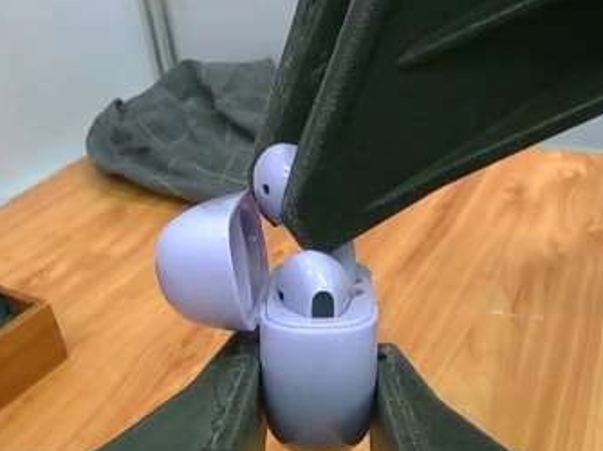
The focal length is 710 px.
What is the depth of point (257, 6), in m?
0.883
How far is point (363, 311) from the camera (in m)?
0.117
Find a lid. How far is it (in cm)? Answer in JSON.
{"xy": [213, 248], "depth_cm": 11.3}
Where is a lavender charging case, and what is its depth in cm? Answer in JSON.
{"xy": [318, 363], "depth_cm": 11.1}
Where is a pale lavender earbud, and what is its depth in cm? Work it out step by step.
Position in the image: (273, 166)
Endpoints: (263, 214), (278, 144)
Size in pixels = √((278 - 263)² + (214 - 144)²) = 72 px
Physical size ≈ 1.4 cm
Distance = focal length · physical size / size in pixels = 710 · 1.4 / 72 = 13.8 cm
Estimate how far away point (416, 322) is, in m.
0.499
